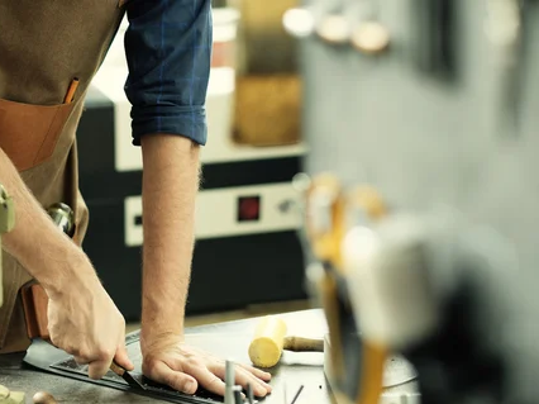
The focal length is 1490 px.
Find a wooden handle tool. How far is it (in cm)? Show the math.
Pixel: (277, 342)
Edge pixels: (249, 343), (323, 341)
Span in pixels = sqrt((323 - 249)^2 + (343 - 341)^2) = 74 px
Physical span: about 9.8 cm
Distance = focal length * physical span / span in pixels = 1490 * 9.8 / 74 = 197.3 cm
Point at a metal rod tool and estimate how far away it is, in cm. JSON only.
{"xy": [229, 400], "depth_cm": 168.2}
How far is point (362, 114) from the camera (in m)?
0.943
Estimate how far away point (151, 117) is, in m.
2.124
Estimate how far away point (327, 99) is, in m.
0.961
